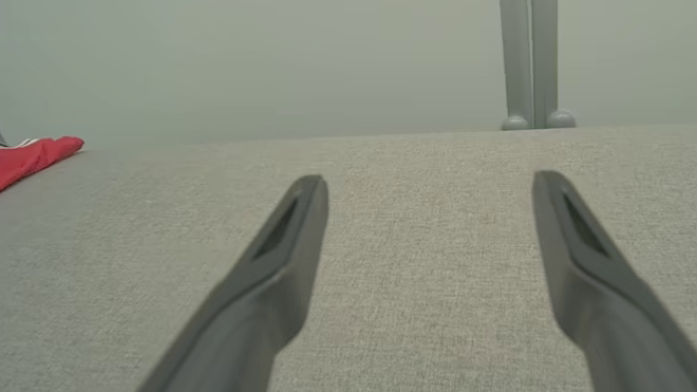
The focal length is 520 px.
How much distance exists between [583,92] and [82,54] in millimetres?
800

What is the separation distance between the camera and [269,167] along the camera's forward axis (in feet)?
1.520

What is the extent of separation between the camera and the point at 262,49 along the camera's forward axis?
793mm

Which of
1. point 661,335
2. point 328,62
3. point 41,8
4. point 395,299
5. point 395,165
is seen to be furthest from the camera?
point 41,8

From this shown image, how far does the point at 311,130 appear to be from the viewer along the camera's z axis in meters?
0.847

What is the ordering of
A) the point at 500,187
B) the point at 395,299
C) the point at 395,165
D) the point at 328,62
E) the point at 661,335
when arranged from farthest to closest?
the point at 328,62, the point at 395,165, the point at 500,187, the point at 395,299, the point at 661,335

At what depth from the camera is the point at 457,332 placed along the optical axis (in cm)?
26.1

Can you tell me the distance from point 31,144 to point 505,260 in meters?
0.539

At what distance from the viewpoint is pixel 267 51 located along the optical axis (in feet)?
2.596

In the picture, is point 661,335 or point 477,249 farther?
point 477,249

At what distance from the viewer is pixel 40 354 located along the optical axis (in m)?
0.321

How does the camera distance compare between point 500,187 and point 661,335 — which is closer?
point 661,335

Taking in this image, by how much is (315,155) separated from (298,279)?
38.3 centimetres

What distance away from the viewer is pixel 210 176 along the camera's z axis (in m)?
0.471

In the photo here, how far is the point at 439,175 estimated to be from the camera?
38.9 centimetres

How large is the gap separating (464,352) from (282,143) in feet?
1.023

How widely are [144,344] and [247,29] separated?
1.903 feet

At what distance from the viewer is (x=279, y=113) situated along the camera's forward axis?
0.848 meters

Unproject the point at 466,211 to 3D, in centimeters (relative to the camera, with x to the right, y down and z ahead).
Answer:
(7.7, 1.1, 34.0)

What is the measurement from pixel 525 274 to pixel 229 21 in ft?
2.121

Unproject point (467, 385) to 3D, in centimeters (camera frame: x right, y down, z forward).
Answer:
(5.3, 8.4, 23.6)

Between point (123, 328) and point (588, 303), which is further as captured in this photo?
point (123, 328)

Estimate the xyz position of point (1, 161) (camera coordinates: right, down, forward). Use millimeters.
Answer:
(-350, -36, 562)
